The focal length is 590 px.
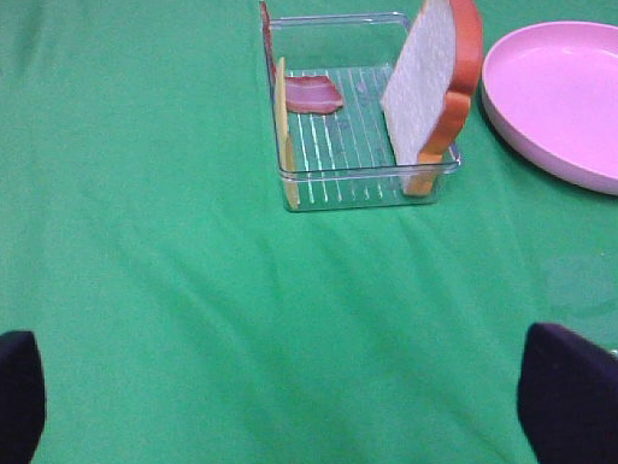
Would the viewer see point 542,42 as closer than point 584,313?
No

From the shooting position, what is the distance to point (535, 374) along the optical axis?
0.388 ft

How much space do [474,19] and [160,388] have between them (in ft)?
1.01

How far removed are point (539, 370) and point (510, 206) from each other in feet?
1.24

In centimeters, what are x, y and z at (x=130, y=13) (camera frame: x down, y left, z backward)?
(-22.6, 18.5, -60.4)

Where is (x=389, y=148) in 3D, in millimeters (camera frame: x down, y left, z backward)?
(-71, -68, -506)

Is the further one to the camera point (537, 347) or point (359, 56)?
point (359, 56)

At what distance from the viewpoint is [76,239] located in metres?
0.43

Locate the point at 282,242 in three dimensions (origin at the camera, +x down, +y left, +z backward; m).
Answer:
(0.008, 0.020, -0.441)

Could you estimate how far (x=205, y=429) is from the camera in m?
0.36

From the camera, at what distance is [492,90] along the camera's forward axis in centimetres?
53.4

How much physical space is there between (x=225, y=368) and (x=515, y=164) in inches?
11.50

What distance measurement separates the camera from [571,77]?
1.859 feet

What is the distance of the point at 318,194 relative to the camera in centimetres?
45.8

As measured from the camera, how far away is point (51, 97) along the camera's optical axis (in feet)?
1.72

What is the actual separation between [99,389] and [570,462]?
0.32 meters

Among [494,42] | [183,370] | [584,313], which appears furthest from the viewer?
[494,42]

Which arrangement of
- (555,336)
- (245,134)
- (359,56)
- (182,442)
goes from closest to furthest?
(555,336)
(182,442)
(245,134)
(359,56)

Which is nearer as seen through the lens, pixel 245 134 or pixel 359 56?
pixel 245 134

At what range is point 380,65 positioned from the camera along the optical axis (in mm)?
571

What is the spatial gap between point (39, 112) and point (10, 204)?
0.10 metres

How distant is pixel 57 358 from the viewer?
377 millimetres

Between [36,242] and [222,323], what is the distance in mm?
153
